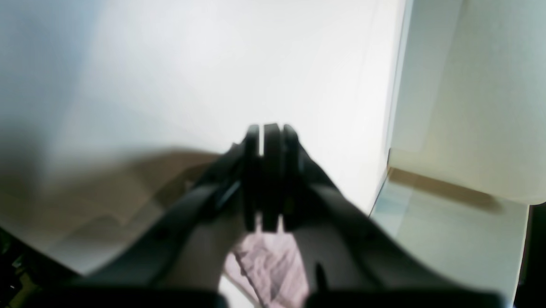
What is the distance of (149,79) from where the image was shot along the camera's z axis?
0.162 meters

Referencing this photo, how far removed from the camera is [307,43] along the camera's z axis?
295 millimetres

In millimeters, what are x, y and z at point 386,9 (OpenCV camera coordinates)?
(207, -264, 473)

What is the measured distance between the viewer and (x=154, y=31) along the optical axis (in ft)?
0.511

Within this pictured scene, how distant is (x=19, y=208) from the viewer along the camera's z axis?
125mm

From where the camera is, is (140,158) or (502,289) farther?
(502,289)

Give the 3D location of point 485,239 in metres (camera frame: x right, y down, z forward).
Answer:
(0.713, 0.288, 0.873)

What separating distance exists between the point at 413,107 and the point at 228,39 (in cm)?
71.3

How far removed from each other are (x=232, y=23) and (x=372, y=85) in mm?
403

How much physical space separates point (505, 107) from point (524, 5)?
0.767ft

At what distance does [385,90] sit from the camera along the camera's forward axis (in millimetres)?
624

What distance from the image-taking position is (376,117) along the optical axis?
0.619 m

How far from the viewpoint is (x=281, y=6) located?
24.3cm

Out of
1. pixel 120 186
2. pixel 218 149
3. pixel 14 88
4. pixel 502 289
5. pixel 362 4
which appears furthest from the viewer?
pixel 502 289

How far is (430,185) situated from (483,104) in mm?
461

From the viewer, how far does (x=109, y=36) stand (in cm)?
13.8

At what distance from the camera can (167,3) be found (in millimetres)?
158

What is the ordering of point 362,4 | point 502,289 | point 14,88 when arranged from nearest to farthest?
point 14,88
point 362,4
point 502,289

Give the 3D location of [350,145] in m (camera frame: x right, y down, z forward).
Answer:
(0.154, -0.016, 0.518)

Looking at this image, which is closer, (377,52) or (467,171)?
(377,52)

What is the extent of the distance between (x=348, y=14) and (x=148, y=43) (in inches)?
11.94

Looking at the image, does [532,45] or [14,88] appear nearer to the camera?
[14,88]

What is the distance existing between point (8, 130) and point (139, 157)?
6.6cm
